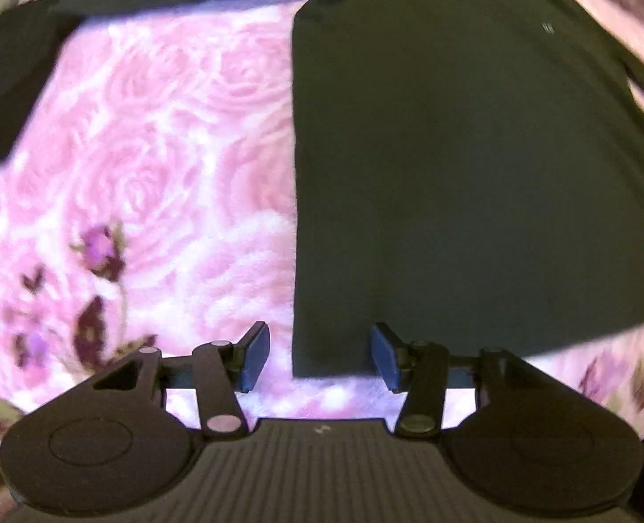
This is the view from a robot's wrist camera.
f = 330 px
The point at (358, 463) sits 0.049 metres from the camera.
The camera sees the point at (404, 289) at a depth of 0.177 metres.
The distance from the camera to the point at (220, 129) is 0.204 metres.
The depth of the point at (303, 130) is 0.203 metres.
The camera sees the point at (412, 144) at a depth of 0.199 metres.
